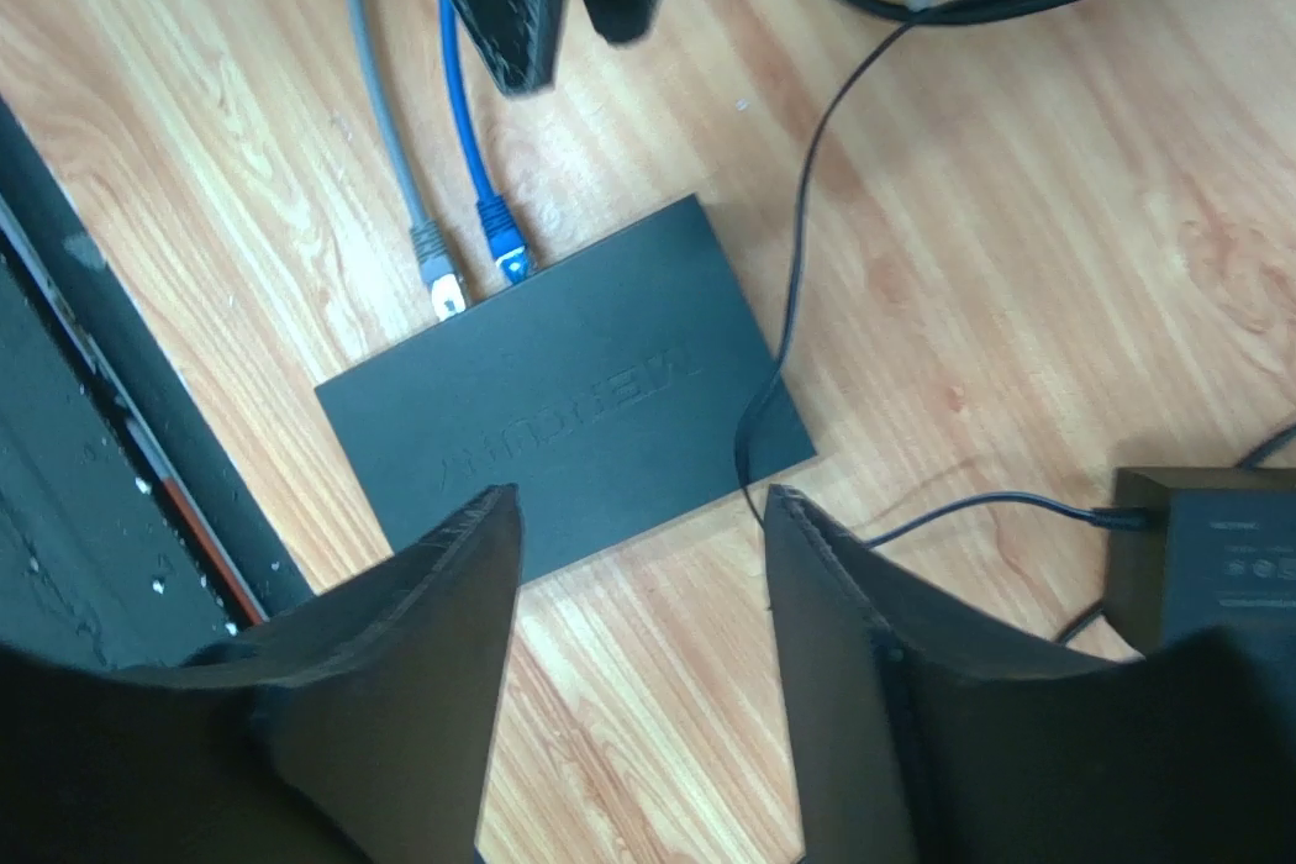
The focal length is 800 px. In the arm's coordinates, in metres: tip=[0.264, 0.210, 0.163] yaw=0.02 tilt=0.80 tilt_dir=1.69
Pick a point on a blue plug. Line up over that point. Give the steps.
Blue plug: at (501, 253)
Where the gripper would land: (682, 432)
Error right in the image ≈ -0.066 m
Error up in the image ≈ 0.064 m
Image right, in the arm's axes = (cos(yaw), sin(yaw)) = (cos(0.02), sin(0.02)) = (1.000, 0.020)
Image up, in the arm's axes = (-sin(yaw), cos(yaw)) = (-0.020, 1.000)
Move = error right × image right + error up × image up = -0.066 × (1.000, 0.020) + 0.064 × (-0.020, 1.000) = (-0.067, 0.063) m
Goal = tip + move = (0.264, 0.210) + (-0.067, 0.063) = (0.197, 0.273) m
Length of the move = √((-0.067)² + 0.063²) = 0.092 m
Lined up already (within 0.02 m)? 0.092 ≥ 0.02, so no
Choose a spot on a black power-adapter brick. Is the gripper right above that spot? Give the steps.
Black power-adapter brick: at (1271, 549)
Where the gripper would land: (682, 432)
Error right in the image ≈ 0.182 m
Error up in the image ≈ -0.034 m
Image right, in the arm's axes = (cos(yaw), sin(yaw)) = (cos(0.02), sin(0.02)) = (1.000, 0.020)
Image up, in the arm's axes = (-sin(yaw), cos(yaw)) = (-0.020, 1.000)
Move = error right × image right + error up × image up = 0.182 × (1.000, 0.020) + (-0.034) × (-0.020, 1.000) = (0.183, -0.030) m
Goal = tip + move = (0.264, 0.210) + (0.183, -0.030) = (0.447, 0.180) m
Length of the move = √(0.183² + (-0.030)²) = 0.185 m
Lined up (within 0.02 m)? 0.185 ≥ 0.02, so no
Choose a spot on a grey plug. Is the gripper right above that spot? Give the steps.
Grey plug: at (440, 282)
Where the gripper would land: (682, 432)
Error right in the image ≈ -0.091 m
Error up in the image ≈ 0.055 m
Image right, in the arm's axes = (cos(yaw), sin(yaw)) = (cos(0.02), sin(0.02)) = (1.000, 0.020)
Image up, in the arm's axes = (-sin(yaw), cos(yaw)) = (-0.020, 1.000)
Move = error right × image right + error up × image up = -0.091 × (1.000, 0.020) + 0.055 × (-0.020, 1.000) = (-0.092, 0.053) m
Goal = tip + move = (0.264, 0.210) + (-0.092, 0.053) = (0.172, 0.263) m
Length of the move = √((-0.092)² + 0.053²) = 0.106 m
Lined up (within 0.02 m)? 0.106 ≥ 0.02, so no
